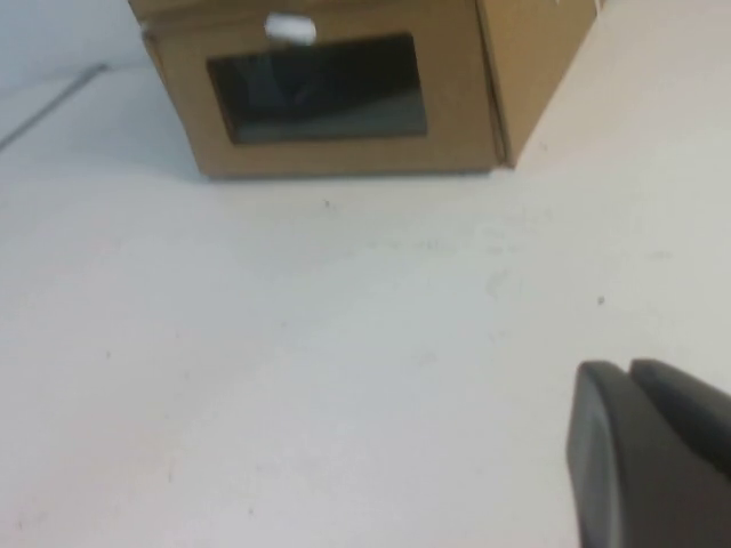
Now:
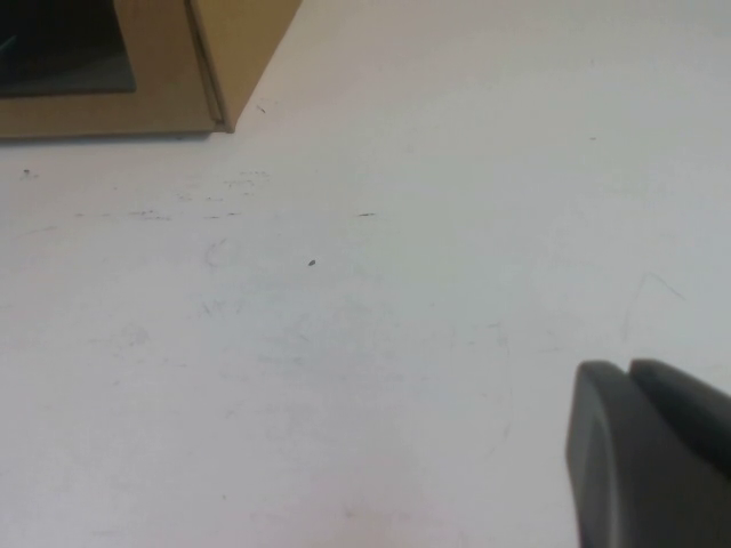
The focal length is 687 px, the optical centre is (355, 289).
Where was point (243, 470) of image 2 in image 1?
[535, 502]
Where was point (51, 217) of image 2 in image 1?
[350, 245]
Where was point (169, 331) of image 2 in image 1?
[457, 358]
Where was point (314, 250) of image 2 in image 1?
[602, 290]
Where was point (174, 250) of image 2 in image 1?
[459, 281]
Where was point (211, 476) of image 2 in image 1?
[503, 502]
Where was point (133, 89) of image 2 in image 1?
[425, 132]
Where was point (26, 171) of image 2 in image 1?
[327, 203]
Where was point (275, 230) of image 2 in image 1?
[560, 267]
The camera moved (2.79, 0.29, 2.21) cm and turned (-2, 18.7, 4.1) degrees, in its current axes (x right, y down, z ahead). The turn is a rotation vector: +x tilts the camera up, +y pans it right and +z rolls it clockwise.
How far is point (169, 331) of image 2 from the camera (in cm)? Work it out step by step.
In image 1: (457, 358)
Lens distortion: small
Corrected for the turn = (457, 358) rotated by (2, -18.7, -4.1) degrees = (235, 335)
Parallax in x = 235 − 169 = 66 px
Pixels from centre = 235 − 355 = -120 px
Depth = (focal length × move right − pixels from centre × move ahead) ÷ parallax = (687 × 2.79 − (-120) × 2.21) ÷ 66 = (1916.73 − (-265.2)) ÷ 66 = 2181.93 ÷ 66 = 33.1 cm
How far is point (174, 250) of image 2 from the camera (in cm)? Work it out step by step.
In image 1: (459, 281)
Lens distortion: small
Corrected for the turn = (459, 281) rotated by (2, -18.7, -4.1) degrees = (231, 257)
Parallax in x = 231 − 174 = 57 px
Pixels from centre = 231 − 355 = -124 px
Depth = (focal length × move right − pixels from centre × move ahead) ÷ parallax = (687 × 2.79 − (-124) × 2.21) ÷ 57 = (1916.73 − (-274.04)) ÷ 57 = 2190.77 ÷ 57 = 38.4 cm
